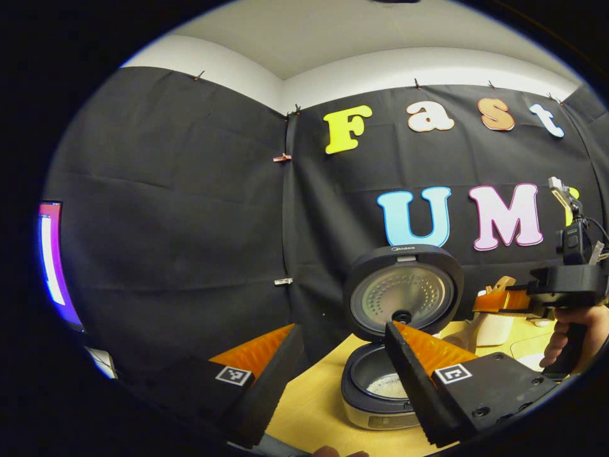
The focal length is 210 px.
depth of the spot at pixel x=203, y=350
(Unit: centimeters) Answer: 62.8 cm
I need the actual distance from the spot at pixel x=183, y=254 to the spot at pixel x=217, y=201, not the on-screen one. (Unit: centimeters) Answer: 29.3 cm
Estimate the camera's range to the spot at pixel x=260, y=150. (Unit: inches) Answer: 40.7 in
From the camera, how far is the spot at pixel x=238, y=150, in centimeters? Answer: 91.9 cm
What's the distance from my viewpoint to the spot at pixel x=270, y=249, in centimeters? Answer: 102.5 cm
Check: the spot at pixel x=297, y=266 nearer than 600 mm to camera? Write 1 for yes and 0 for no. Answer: 0
